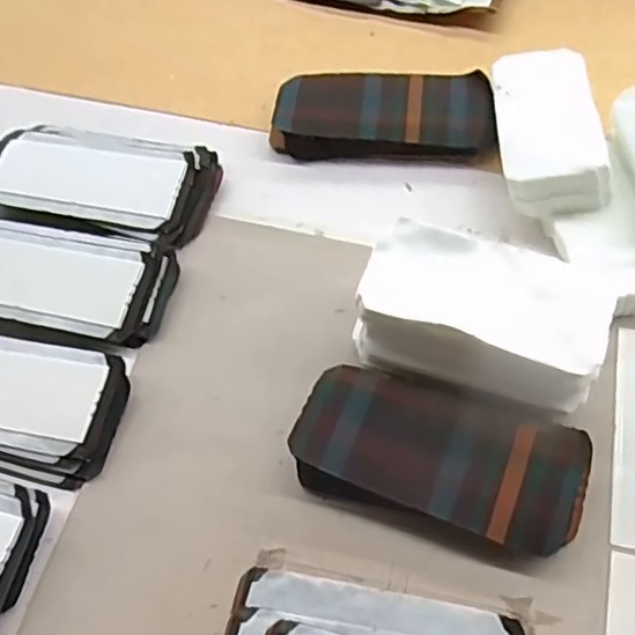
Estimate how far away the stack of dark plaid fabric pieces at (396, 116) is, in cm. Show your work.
Endpoints: (271, 118), (495, 116)
Real span ≈ 18.3 cm
Apparent span = √((495 - 271)² + (118 - 116)²) = 224 px
Focal length ≈ 670 px
Depth = focal length × real span / apparent span = 670 × 18.3 / 224 = 54.7 cm
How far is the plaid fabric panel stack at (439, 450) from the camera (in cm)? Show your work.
Endpoints: (300, 414), (584, 504)
Real span ≈ 18.5 cm
Apparent span = √((584 - 300)² + (504 - 414)²) = 298 px
Depth = focal length × real span / apparent span = 670 × 18.5 / 298 = 41.6 cm
